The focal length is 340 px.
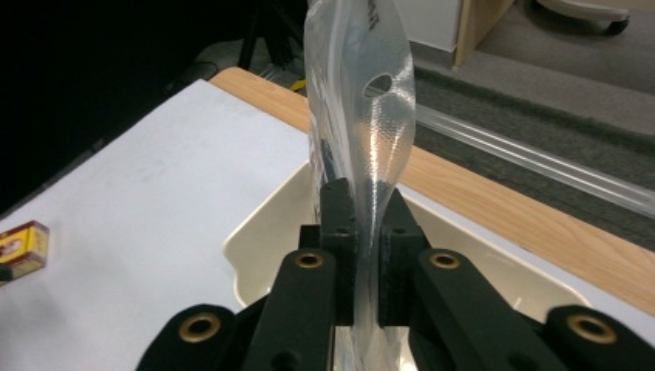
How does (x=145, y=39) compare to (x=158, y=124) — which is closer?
(x=158, y=124)

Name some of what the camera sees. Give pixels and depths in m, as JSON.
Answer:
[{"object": "tub", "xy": [271, 224], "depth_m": 0.294}, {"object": "box", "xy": [22, 245], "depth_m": 0.390}]

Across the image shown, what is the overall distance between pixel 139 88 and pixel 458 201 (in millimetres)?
1471

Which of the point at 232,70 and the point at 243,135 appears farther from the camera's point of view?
the point at 232,70

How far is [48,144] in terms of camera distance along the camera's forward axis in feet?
4.09

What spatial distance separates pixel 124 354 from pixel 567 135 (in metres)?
1.30

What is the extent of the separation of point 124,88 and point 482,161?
141.0cm

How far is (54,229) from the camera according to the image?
1.401 feet

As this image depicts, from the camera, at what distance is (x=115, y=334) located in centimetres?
33.2

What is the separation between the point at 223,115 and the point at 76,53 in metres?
1.05

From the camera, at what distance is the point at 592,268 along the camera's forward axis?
1.015 feet

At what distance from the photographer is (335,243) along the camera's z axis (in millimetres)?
79

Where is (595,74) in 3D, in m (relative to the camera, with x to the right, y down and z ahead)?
(0.986, -0.404, 1.222)

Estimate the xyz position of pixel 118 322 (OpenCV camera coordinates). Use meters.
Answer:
(-0.213, 0.140, 0.339)

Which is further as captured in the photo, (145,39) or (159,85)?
(159,85)

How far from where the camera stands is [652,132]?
1046mm

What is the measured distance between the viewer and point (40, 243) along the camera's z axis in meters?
0.40

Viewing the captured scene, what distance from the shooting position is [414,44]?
141.9cm
